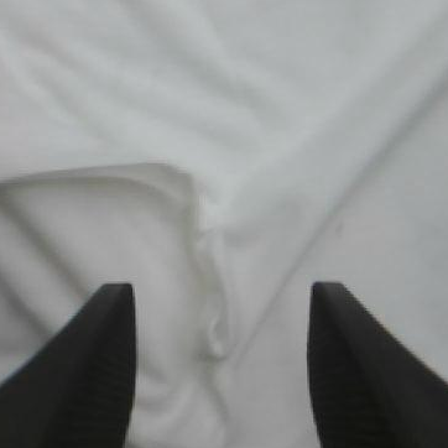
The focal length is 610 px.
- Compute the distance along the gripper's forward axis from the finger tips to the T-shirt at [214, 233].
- Around 11.0 cm forward.
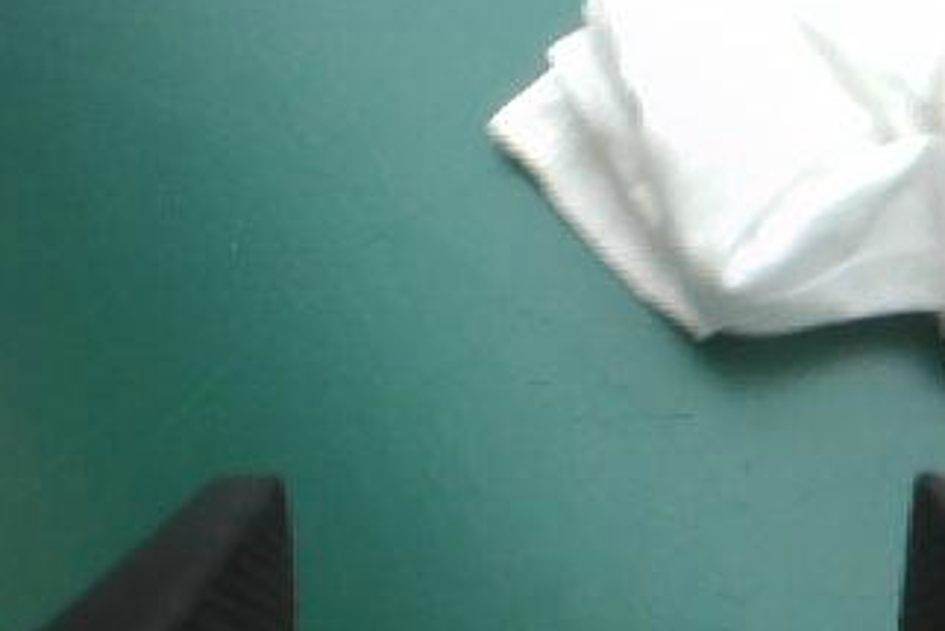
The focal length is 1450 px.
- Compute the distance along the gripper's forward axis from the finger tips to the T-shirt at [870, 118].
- Around 33.1 cm forward.
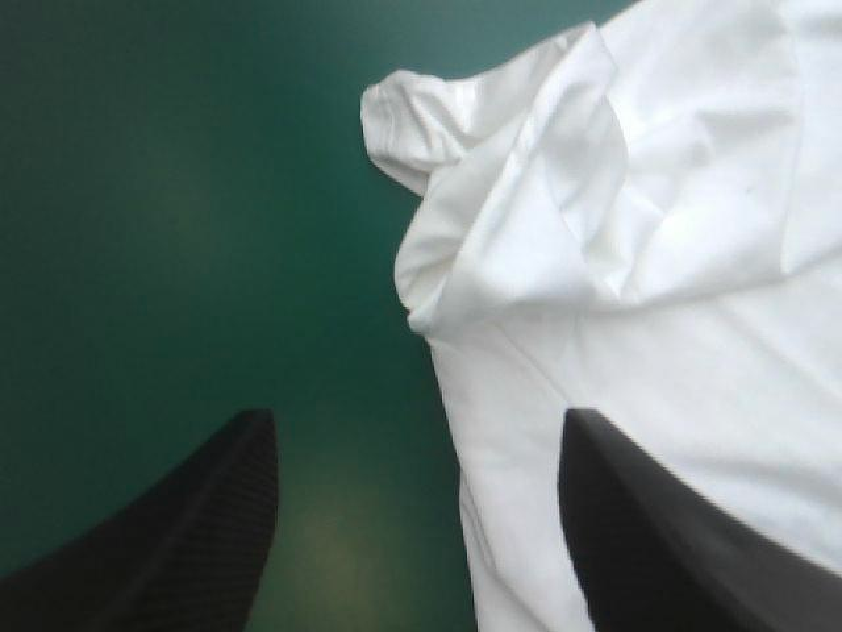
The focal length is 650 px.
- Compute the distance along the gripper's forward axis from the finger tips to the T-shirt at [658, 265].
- Around 19.1 cm forward.
